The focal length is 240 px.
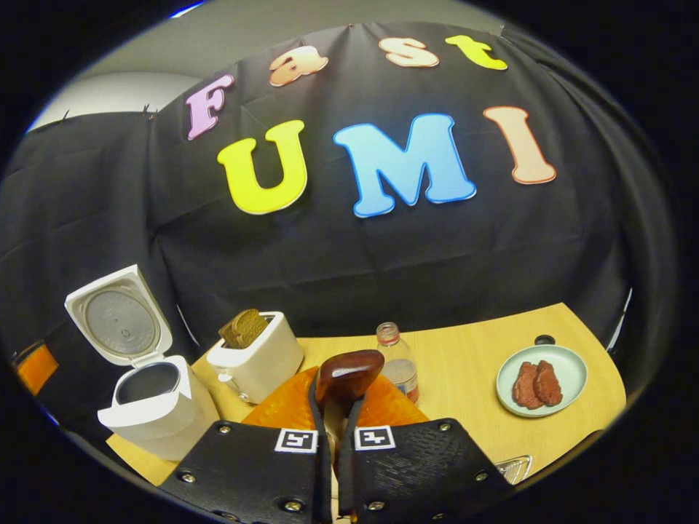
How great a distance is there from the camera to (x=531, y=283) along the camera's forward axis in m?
0.561

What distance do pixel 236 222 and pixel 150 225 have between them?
446 millimetres

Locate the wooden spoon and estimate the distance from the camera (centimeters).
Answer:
(346, 374), 8.7 centimeters

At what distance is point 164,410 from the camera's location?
0.180 metres

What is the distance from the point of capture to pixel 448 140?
0.539 m

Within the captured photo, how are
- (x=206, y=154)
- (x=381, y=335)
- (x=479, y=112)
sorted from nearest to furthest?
(x=381, y=335) < (x=479, y=112) < (x=206, y=154)

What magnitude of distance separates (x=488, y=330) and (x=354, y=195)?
0.537 metres

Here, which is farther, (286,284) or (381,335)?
(286,284)

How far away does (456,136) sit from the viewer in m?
0.529

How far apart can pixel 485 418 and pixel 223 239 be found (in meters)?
0.882

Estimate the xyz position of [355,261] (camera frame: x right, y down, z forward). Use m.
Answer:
(0.018, -0.001, 0.664)

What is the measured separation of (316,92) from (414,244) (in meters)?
0.624

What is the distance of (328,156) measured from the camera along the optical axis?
604 millimetres

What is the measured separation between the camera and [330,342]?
2.079 ft

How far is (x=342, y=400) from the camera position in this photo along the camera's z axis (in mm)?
90

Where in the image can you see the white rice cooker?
[153, 408]

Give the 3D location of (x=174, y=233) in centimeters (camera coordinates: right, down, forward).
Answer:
(-68.1, -13.0, 72.8)

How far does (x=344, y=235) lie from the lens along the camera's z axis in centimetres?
65.1

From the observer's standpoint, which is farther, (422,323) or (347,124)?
(422,323)
